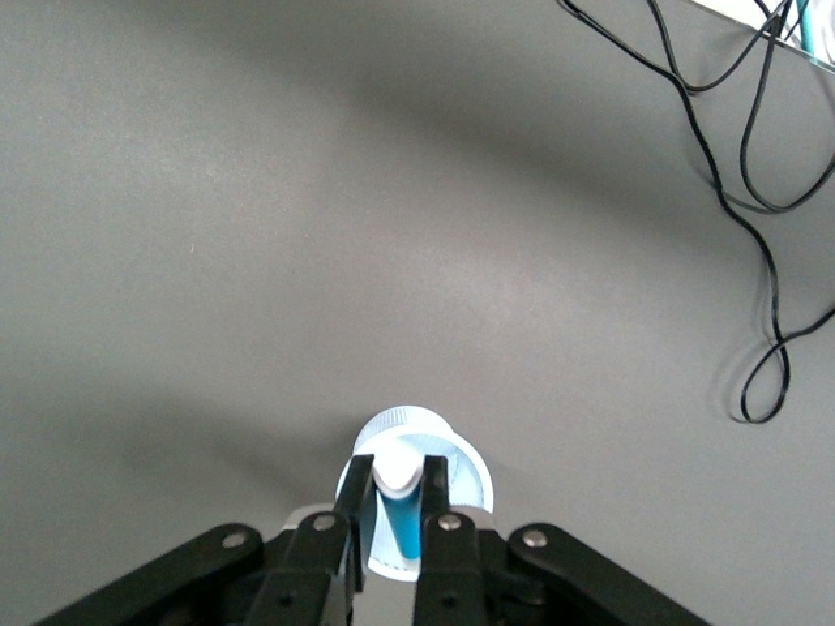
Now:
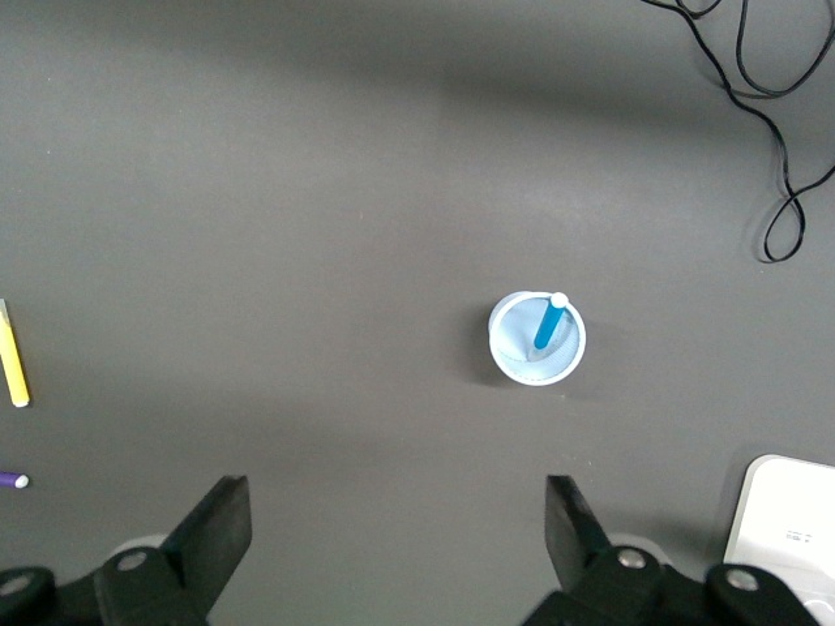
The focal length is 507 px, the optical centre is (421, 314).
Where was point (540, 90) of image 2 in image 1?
[486, 131]
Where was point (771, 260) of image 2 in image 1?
[746, 419]
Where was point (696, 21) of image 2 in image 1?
[691, 97]
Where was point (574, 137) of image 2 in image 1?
[520, 204]
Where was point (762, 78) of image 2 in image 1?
[763, 186]
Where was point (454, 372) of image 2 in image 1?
[289, 510]
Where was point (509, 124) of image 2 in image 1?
[436, 166]
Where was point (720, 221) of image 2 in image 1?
[690, 355]
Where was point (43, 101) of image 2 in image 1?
out of view
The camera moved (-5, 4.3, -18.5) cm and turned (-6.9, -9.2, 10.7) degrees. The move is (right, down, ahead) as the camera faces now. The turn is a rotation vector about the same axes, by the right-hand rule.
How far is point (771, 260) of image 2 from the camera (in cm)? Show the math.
Same point in image 1: (746, 419)
Lens distortion: small
Without the rotation = (746, 419) rotated by (6.9, 9.2, -10.7) degrees = (881, 289)
Parallax in x = 881 - 771 = 110 px
Pixels from centre = 881 - 421 = 460 px
Depth = (focal length × move right - pixels from centre × move ahead) / parallax = (507 × (-5) - 460 × (-18.5)) / 110 = (-2535 - (-8510)) / 110 = 5975 / 110 = 54.3 cm
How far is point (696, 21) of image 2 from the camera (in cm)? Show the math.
Same point in image 1: (691, 97)
Lens distortion: small
Without the rotation = (691, 97) rotated by (6.9, 9.2, -10.7) degrees = (769, -73)
Parallax in y = -73 - 21 = -94 px
Pixels from centre = -73 - 314 = -387 px
Depth = (focal length × move down - pixels from centre × move ahead) / parallax = (507 × 4.3 - (-387) × (-18.5)) / (-94) = (2180.1 - 7159.5) / (-94) = -4979.4 / (-94) = 53.0 cm
